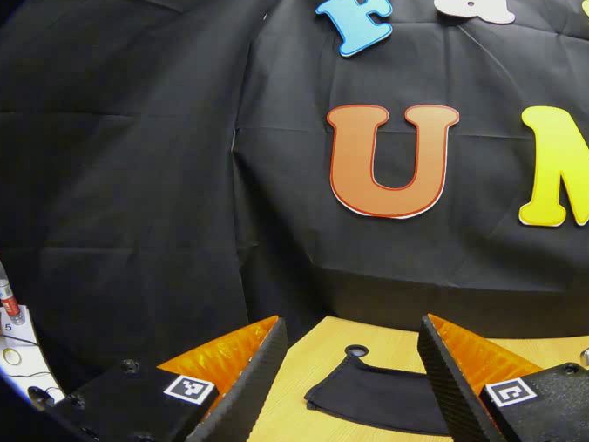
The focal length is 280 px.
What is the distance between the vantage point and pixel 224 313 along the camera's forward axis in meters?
0.807

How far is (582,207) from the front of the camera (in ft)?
1.254

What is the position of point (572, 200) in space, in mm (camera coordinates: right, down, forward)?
(623, -49, 396)

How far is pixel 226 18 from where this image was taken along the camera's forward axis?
2.261ft

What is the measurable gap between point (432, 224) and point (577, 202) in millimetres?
377

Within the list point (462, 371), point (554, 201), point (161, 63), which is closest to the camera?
point (462, 371)

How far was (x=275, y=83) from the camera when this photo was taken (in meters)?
0.743

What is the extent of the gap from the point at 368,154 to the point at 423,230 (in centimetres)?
24.6

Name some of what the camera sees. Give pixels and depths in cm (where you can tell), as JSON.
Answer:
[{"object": "jeans", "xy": [373, 401], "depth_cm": 44.2}, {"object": "bottle", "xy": [3, 285]}]

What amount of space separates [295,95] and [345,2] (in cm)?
43.4

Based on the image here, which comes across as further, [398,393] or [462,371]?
[398,393]

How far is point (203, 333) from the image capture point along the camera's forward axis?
29.60 inches

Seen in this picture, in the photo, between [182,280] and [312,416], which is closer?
[312,416]

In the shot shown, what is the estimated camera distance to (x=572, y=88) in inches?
13.72

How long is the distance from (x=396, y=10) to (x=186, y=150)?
0.756 m

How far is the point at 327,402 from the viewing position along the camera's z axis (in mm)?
457

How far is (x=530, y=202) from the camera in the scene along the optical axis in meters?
0.461

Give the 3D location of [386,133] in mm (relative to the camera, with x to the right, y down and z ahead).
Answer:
(214, -240, 614)
